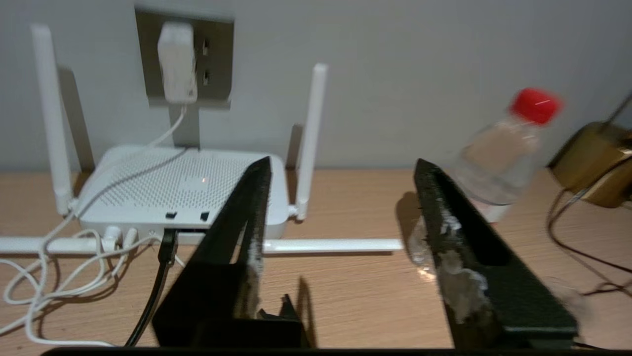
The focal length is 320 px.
Query: Which way should the gripper drift, left or right, to bump into the bottle at <494, 166>?
Result: right
Query: Packing a shelf left to right in the order shown in the photo, does the bottle at <494, 166> go in after or before the white adapter at <176, 52>?
Result: after
Query: Reading the photo left to right like a line of English text, do you come to the white adapter at <176, 52> before or after the photo's centre?
Result: before
Query: Sliding a ruler held flat across the picture from its bottom edge upward, which of the bottle at <494, 166> or the white adapter at <176, 52> does the ruler reach first?
Result: the bottle
